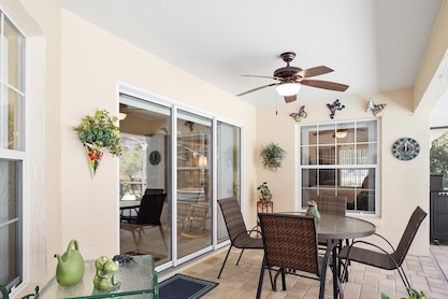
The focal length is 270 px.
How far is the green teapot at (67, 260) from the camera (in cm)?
151.2
